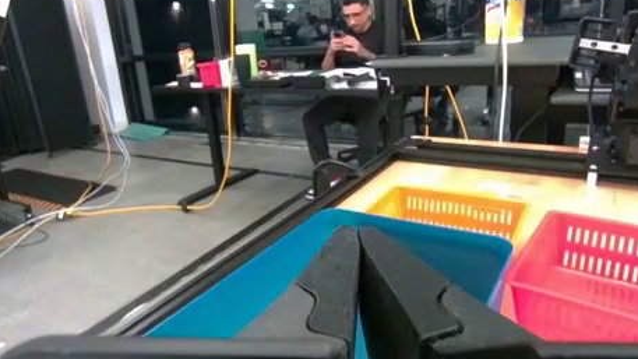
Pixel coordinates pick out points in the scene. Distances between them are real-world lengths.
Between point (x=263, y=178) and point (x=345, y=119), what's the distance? Close to 85 centimeters.
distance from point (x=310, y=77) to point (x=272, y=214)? ~88 centimeters
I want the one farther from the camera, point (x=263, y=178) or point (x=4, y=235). point (x=263, y=178)
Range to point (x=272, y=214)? Roughly 275 centimeters.
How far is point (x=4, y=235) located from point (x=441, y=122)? Around 285 centimeters.
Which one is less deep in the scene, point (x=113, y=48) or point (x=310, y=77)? Point (x=310, y=77) is closer.
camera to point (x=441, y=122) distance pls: Close to 315 centimeters.
